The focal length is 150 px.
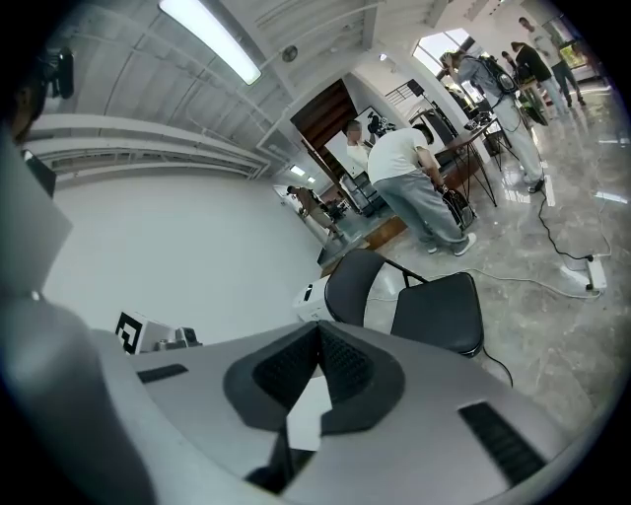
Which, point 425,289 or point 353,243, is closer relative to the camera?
point 425,289

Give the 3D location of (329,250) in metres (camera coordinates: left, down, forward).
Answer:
(-0.273, -0.014, 3.239)

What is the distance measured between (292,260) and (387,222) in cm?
158.1

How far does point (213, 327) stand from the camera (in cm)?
82.0

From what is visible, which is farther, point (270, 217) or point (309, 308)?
point (270, 217)

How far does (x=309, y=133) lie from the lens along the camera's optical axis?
2.643 metres

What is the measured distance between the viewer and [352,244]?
2.548m

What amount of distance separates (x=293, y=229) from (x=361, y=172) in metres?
1.671

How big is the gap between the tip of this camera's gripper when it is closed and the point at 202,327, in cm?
107.9

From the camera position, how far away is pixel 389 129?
135.0 centimetres

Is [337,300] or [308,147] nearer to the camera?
[337,300]

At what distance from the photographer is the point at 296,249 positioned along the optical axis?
251.2 cm

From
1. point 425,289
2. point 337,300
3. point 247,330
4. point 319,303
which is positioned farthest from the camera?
point 319,303

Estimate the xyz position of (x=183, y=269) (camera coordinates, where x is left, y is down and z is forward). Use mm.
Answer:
(981, 141, 878)

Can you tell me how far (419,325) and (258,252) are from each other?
1.683 meters

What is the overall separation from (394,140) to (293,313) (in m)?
1.863

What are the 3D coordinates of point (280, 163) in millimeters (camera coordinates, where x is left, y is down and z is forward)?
(909, -2162, 3328)

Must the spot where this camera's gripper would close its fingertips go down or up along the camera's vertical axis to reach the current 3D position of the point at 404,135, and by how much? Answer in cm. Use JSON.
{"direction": "up", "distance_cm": 94.7}

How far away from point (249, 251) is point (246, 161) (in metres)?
1.710

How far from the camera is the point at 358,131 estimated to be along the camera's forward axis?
1457 millimetres

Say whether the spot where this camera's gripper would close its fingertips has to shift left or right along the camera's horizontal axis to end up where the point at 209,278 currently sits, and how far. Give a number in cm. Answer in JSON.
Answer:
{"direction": "left", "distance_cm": 85.4}

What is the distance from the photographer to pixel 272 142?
2404 mm

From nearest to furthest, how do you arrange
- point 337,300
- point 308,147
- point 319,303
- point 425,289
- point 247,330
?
point 337,300 → point 425,289 → point 247,330 → point 319,303 → point 308,147

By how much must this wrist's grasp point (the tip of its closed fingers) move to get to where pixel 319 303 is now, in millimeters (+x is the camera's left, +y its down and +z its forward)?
(-30, 410, 1162)

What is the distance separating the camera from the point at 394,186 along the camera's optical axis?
1020 mm

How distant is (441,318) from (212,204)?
2.195 meters

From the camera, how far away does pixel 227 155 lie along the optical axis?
5.716 feet
